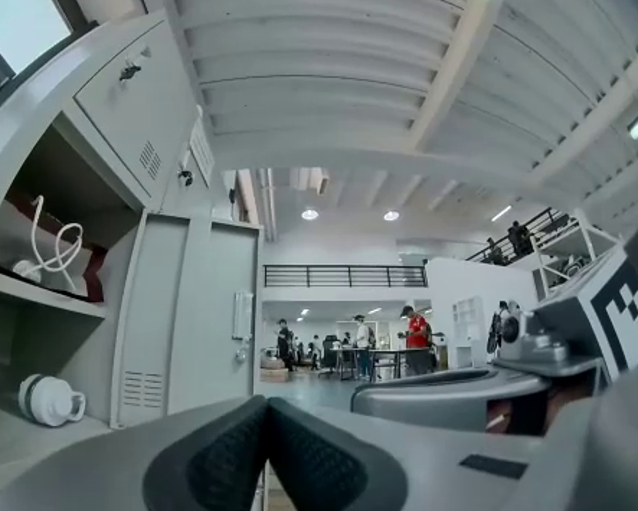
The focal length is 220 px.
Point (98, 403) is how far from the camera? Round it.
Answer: Looks like 8 in.
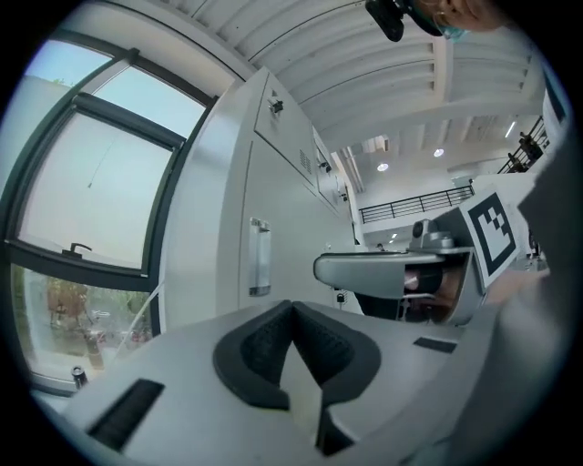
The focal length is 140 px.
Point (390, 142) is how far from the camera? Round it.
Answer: Looks like 147 in.
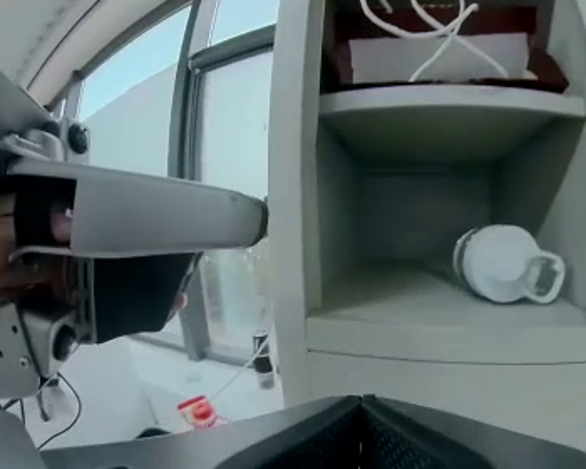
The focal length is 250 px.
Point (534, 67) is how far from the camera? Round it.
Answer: Looks like 7 in.
